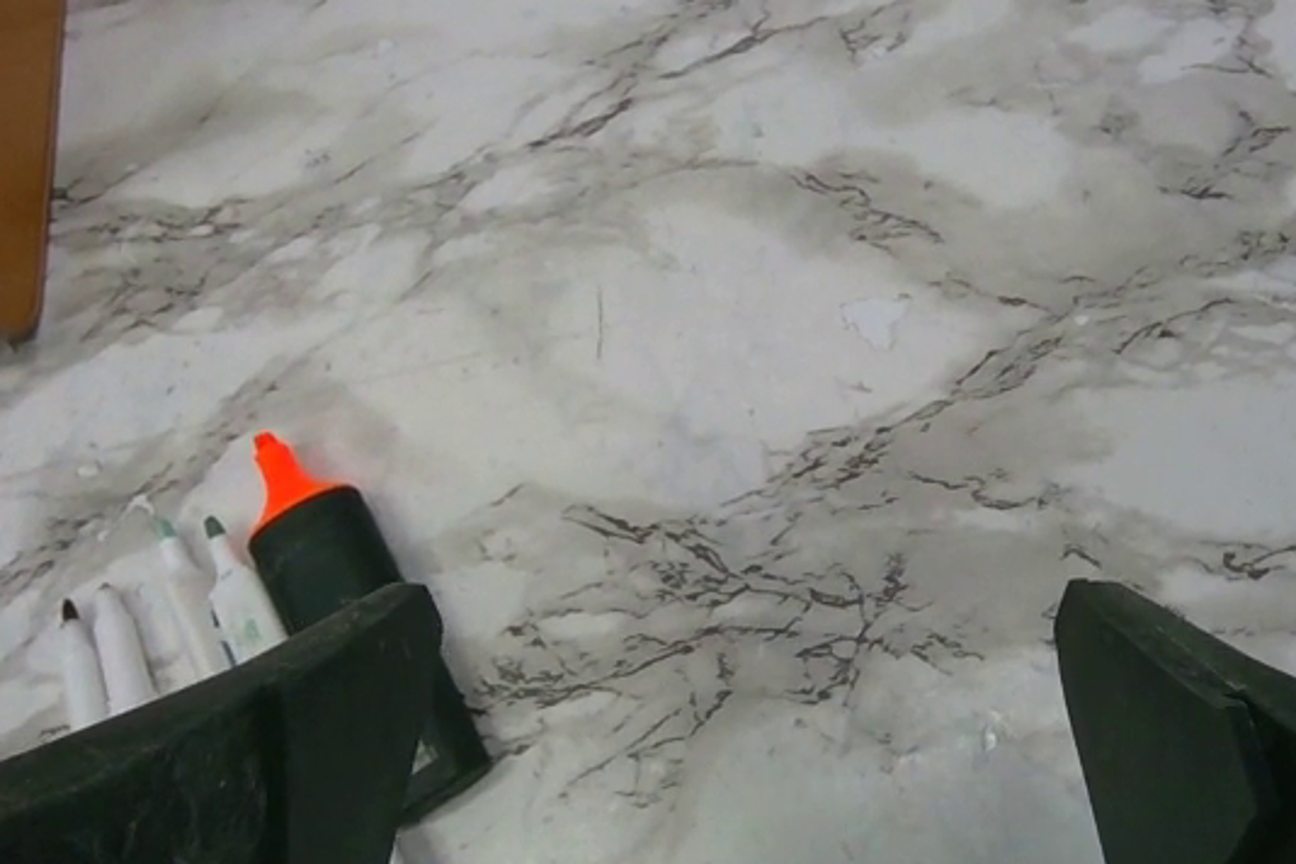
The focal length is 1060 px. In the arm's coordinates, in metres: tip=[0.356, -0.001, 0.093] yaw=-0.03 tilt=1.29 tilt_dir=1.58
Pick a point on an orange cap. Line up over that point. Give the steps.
Orange cap: pixel (292, 486)
Spot straight below the gripper: (811, 712)
Gap right in the image ≈ -0.119 m
Gap up in the image ≈ 0.052 m
Image right, in the arm's axes = (cos(yaw), sin(yaw)) = (cos(-0.03), sin(-0.03)) = (1.000, -0.030)
Image up, in the arm's axes = (-sin(yaw), cos(yaw)) = (0.030, 1.000)
Move = gap right × image right + gap up × image up = -0.119 × (1.000, -0.030) + 0.052 × (0.030, 1.000) = (-0.117, 0.056) m
New position = tip + move = (0.356, -0.001) + (-0.117, 0.056) = (0.239, 0.055) m
Distance to move = √((-0.117)² + 0.056²) = 0.130 m
Already lined up (within 0.02 m)? 0.130 ≥ 0.02, so no
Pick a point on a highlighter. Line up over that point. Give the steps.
Highlighter: pixel (321, 552)
Spot straight below the gripper: (811, 712)
Gap right in the image ≈ -0.107 m
Gap up in the image ≈ 0.035 m
Image right, in the arm's axes = (cos(yaw), sin(yaw)) = (cos(-0.03), sin(-0.03)) = (1.000, -0.030)
Image up, in the arm's axes = (-sin(yaw), cos(yaw)) = (0.030, 1.000)
Move = gap right × image right + gap up × image up = -0.107 × (1.000, -0.030) + 0.035 × (0.030, 1.000) = (-0.106, 0.038) m
New position = tip + move = (0.356, -0.001) + (-0.106, 0.038) = (0.250, 0.037) m
Distance to move = √((-0.106)² + 0.038²) = 0.113 m
Already lined up (within 0.02 m)? 0.113 ≥ 0.02, so no
